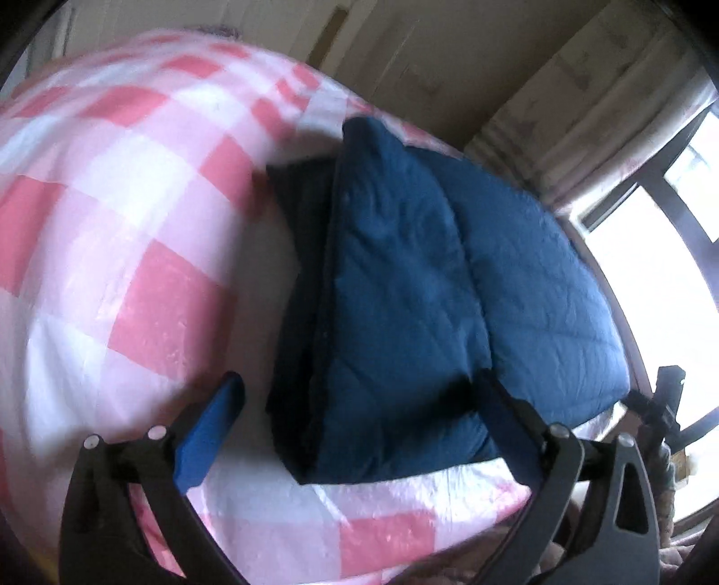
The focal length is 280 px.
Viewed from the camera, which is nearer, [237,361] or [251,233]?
[237,361]

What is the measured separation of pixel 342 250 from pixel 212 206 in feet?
0.309

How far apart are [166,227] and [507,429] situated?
17.7cm

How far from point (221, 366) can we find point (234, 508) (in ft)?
0.229

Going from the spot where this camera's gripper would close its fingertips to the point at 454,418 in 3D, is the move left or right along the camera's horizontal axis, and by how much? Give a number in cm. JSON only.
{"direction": "right", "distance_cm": 4.2}

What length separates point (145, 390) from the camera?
0.277 feet

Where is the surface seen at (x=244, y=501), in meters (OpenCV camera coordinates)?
(-0.052, 0.092, 0.092)

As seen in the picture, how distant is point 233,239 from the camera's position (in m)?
0.157

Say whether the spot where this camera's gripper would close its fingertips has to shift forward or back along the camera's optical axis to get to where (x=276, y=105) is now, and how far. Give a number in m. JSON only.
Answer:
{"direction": "forward", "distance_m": 0.145}

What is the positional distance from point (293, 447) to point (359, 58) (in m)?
1.249

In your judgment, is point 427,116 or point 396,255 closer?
point 396,255

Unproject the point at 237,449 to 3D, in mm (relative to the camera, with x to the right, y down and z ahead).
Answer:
(-57, 70, 105)

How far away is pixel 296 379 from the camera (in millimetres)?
119

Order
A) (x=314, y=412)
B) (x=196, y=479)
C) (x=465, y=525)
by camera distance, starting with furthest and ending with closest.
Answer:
(x=465, y=525)
(x=314, y=412)
(x=196, y=479)

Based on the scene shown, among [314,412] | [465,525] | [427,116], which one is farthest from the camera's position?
[427,116]

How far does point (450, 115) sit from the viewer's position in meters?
1.066

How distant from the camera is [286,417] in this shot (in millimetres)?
112

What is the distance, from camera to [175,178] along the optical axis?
127mm

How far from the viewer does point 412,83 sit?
0.932 metres

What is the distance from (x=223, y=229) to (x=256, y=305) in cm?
5.2

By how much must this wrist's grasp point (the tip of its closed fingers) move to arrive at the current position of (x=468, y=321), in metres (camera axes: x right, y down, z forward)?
(0.054, -0.022, 0.001)

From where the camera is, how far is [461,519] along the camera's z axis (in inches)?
4.97

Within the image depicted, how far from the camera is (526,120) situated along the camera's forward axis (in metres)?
0.780

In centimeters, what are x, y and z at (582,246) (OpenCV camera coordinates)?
(68.6, -15.5, 64.2)

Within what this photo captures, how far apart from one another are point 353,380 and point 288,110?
350 mm

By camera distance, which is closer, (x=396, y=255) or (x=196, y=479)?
(x=196, y=479)

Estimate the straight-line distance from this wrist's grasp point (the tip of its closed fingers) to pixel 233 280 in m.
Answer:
0.085
